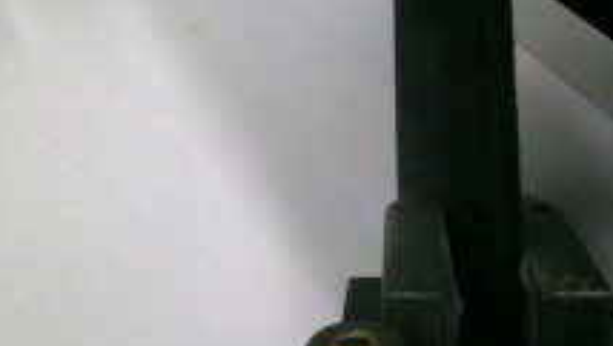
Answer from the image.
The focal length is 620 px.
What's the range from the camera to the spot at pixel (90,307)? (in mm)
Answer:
roughly 172 mm
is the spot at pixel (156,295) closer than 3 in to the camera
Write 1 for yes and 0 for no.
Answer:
0
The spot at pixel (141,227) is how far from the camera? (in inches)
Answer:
roughly 7.1 in
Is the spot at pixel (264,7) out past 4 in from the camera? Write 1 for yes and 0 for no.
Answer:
1
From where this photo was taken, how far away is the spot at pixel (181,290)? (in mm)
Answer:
roughly 166 mm
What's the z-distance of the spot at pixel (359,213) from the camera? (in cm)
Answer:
roughly 16.2 cm
